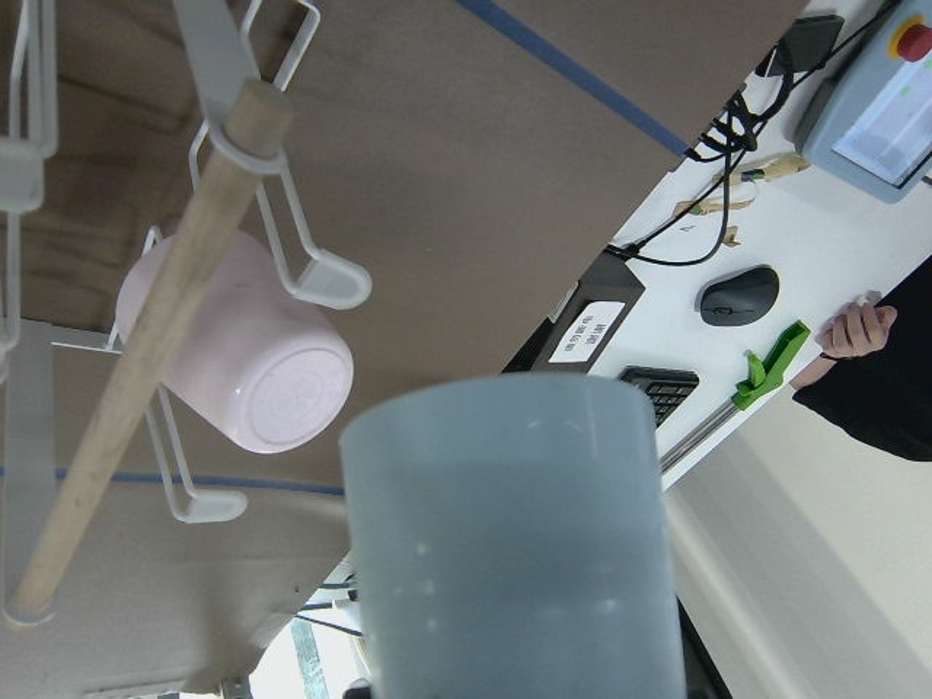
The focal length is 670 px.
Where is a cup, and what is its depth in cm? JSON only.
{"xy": [510, 527], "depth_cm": 11.9}
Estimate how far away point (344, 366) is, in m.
0.266
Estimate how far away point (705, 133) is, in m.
0.551
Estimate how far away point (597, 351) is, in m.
0.679
